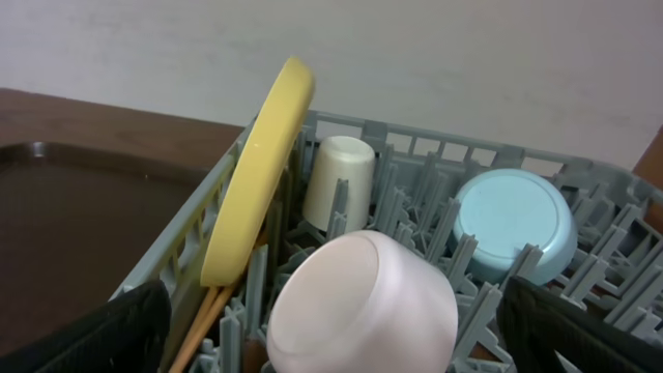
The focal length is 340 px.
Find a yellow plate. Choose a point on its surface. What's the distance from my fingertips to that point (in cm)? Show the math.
Where the fingertips would meet: pixel (327, 308), depth ≈ 9.5 cm
Yellow plate: pixel (259, 165), depth ≈ 17.6 cm
Forward = object depth - fingertip depth = 17.6 - 9.5 = 8.1 cm
Right of the fingertips ≈ -3.6 cm
Down from the fingertips ≈ -4.5 cm
Straight-line distance = √(forward² + right² + down²) = √(8.1² + (-3.6)² + (-4.5)²) = 9.9 cm
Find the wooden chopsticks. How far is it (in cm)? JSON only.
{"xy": [201, 317], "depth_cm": 24.1}
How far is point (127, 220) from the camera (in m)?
0.350
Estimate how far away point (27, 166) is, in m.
0.400
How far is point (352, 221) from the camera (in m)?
0.348
